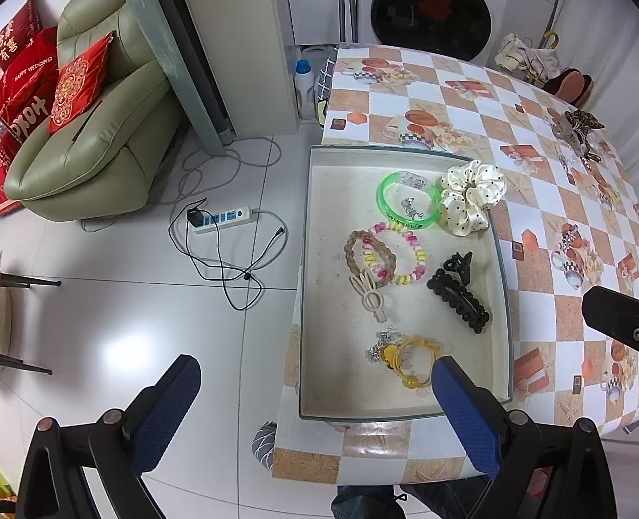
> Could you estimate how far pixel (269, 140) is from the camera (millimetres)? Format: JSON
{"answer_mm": 1113}
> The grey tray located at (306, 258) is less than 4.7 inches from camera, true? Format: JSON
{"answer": false}
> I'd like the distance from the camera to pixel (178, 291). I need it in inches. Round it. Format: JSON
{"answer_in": 35}
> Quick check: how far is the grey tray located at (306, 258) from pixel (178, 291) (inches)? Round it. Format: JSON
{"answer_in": 31}
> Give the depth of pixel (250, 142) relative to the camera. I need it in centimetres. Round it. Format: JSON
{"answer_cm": 112}
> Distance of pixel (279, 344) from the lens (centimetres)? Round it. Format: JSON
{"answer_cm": 82}
